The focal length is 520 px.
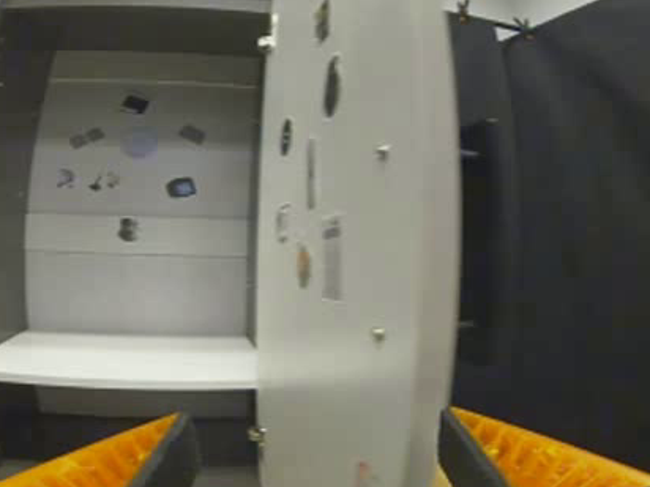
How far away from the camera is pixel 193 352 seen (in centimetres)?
32.2

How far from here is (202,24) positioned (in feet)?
0.975

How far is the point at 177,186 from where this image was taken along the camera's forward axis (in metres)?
0.371

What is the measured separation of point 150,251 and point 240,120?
5.37 inches

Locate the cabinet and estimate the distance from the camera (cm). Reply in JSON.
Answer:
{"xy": [104, 363], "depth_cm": 27.7}

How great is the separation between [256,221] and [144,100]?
0.468 feet

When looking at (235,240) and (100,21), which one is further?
(235,240)

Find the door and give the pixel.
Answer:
(358, 278)

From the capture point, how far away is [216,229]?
37.8 centimetres

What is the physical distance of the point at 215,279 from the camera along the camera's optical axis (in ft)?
1.238

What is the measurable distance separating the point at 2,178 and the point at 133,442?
0.255 meters

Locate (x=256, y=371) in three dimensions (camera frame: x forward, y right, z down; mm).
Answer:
(274, -38, 82)

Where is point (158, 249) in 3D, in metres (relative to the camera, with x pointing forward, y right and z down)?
(0.366, -0.126, 0.006)

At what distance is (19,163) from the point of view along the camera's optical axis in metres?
0.309

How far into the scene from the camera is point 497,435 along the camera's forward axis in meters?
0.112

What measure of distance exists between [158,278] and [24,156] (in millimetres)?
147

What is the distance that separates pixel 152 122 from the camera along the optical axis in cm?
36.6
